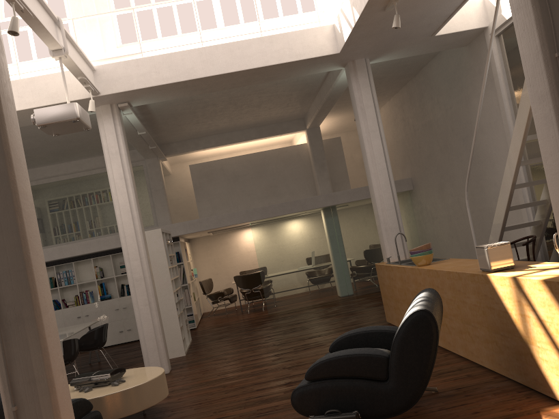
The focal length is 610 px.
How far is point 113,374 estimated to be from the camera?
25.4 feet

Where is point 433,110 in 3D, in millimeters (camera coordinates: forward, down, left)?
(14428, -2339, -3636)

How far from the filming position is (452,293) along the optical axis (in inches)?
306

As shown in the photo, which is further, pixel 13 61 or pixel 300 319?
pixel 300 319

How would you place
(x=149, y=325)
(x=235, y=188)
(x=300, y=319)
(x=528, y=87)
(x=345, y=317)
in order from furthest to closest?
1. (x=235, y=188)
2. (x=300, y=319)
3. (x=345, y=317)
4. (x=149, y=325)
5. (x=528, y=87)

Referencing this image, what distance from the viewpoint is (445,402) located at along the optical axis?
20.4 ft

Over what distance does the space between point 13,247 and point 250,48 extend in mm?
6893

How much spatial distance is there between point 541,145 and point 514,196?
629cm

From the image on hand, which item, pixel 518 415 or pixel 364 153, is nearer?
pixel 518 415

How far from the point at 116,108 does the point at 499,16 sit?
6.91m

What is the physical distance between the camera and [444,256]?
15.5 m

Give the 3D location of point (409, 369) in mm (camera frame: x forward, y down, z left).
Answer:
(5366, 1425, -1160)

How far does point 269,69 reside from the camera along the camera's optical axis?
1091cm

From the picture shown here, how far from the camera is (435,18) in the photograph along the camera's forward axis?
32.7ft

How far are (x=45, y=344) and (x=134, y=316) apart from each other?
12.3 metres

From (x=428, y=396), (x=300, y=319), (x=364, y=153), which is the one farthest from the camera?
(x=300, y=319)

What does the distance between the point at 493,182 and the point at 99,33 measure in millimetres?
8109

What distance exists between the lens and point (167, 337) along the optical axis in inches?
491

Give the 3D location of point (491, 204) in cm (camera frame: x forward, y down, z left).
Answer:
(1228, -10, -427)

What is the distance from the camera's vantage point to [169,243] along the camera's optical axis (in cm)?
1386

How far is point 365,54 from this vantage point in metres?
11.2

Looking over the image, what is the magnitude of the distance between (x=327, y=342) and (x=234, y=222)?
6.39m

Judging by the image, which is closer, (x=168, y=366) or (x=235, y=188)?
(x=168, y=366)
